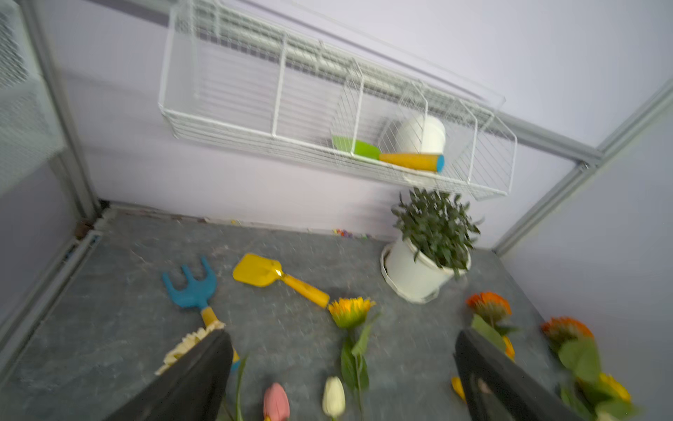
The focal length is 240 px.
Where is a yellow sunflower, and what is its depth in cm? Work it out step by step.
Location: (349, 310)
Endpoints: (333, 319), (371, 300)
Size in the image = √((371 - 333)² + (319 - 300)²) = 42 px
Actual size ≈ 7.9 cm
Distance from the camera = focal length · actual size / size in the image = 240 · 7.9 / 42 = 45.1 cm
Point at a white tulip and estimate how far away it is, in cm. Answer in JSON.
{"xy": [333, 396], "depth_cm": 36.0}
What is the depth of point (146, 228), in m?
0.483
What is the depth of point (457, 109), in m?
0.488
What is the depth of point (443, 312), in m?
0.589
